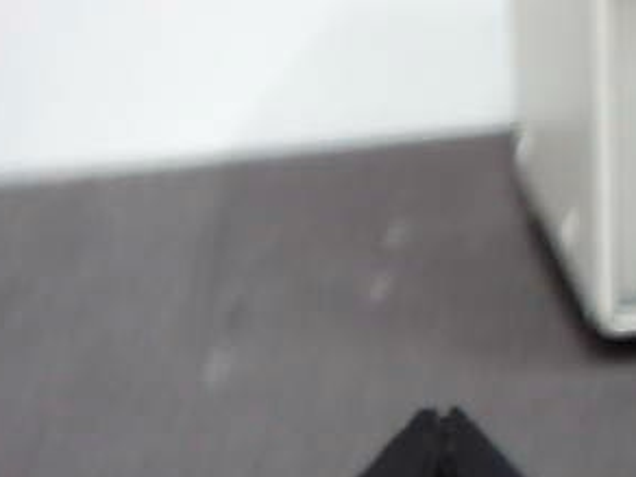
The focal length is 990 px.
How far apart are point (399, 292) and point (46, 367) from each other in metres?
0.17

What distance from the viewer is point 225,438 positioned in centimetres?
41.4

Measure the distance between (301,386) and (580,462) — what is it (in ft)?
0.43

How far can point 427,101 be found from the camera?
2.472 feet

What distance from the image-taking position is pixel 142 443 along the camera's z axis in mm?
420

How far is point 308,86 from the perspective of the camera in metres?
0.75

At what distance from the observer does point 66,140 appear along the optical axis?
75.8 cm

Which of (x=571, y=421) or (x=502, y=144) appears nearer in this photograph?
(x=571, y=421)

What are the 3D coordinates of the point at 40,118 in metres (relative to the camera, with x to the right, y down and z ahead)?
(-0.199, -0.087, 0.751)

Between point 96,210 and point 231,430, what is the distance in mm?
298

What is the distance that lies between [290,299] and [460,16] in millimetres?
308

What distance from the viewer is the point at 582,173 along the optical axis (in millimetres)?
403

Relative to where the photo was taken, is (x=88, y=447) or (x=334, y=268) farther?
(x=334, y=268)

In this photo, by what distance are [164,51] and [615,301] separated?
17.25 inches

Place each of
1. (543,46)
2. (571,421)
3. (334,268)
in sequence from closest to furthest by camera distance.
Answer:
(571,421) → (543,46) → (334,268)

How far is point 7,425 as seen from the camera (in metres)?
0.45

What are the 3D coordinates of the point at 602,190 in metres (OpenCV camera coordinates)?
(0.112, -0.019, 0.381)

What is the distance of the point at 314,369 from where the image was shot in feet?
1.50

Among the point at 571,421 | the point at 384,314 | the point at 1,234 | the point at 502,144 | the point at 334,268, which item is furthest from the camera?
the point at 502,144

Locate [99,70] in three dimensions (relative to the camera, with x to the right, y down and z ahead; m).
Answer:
(-0.156, -0.121, 0.739)

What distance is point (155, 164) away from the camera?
2.484 feet

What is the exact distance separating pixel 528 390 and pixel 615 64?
145 millimetres

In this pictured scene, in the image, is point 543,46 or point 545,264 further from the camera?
point 545,264
